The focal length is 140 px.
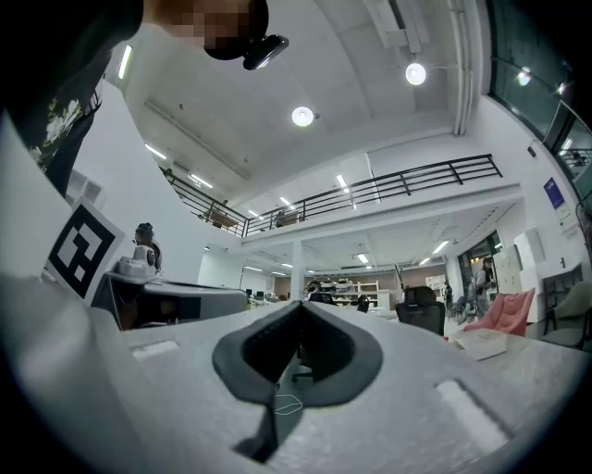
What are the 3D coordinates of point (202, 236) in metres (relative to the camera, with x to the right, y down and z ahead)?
(-1.922, 0.110, 2.438)

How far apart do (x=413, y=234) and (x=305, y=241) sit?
313.5 cm

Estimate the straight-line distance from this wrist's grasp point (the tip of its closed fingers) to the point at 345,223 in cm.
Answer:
313.8

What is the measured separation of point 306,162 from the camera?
473.2cm

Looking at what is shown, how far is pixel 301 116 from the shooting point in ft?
10.029

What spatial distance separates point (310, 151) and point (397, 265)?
4623 millimetres

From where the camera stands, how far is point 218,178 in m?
6.587

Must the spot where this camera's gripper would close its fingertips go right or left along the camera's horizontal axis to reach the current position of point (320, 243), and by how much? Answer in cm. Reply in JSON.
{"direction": "right", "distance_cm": 68.1}

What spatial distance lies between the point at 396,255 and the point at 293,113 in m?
6.112

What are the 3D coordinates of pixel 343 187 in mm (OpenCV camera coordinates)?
(1202, -1184, 3624)

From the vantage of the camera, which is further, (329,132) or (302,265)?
(329,132)

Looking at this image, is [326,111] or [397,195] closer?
[397,195]

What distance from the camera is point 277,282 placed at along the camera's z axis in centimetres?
962.2

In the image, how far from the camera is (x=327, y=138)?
14.823 ft

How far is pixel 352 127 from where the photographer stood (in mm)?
4100

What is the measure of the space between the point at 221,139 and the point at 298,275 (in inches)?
237.97

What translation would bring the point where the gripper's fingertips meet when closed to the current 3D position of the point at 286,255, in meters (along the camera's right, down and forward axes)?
(-0.527, 0.963, 5.496)

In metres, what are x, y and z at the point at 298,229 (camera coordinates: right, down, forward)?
(-0.029, -0.049, 3.641)

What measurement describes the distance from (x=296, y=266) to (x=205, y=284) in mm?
4014

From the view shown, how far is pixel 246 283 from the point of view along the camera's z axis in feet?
27.960

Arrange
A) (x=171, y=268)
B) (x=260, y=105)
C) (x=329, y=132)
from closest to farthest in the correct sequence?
(x=171, y=268)
(x=260, y=105)
(x=329, y=132)

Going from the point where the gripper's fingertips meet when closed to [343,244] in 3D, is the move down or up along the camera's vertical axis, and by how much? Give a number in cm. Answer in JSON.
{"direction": "down", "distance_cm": 39.4}

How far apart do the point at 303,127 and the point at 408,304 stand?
18.330 ft

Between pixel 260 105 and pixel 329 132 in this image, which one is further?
pixel 329 132

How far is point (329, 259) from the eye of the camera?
5.873m

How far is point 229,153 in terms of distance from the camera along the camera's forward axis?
538.8 centimetres

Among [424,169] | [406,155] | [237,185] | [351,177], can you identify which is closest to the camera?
[424,169]
